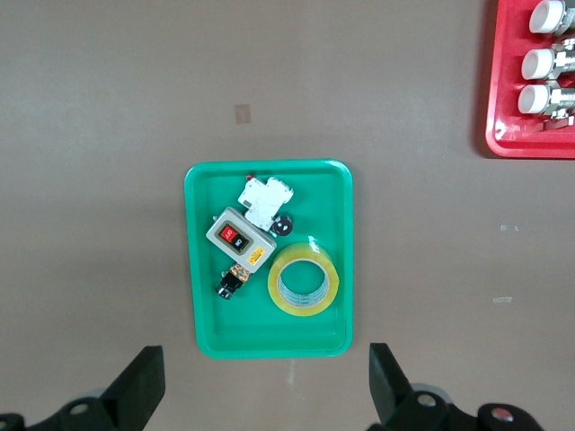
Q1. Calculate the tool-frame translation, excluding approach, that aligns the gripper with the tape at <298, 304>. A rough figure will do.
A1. right 23 millimetres / down 109 millimetres

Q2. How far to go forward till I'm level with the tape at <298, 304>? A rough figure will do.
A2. 386 millimetres

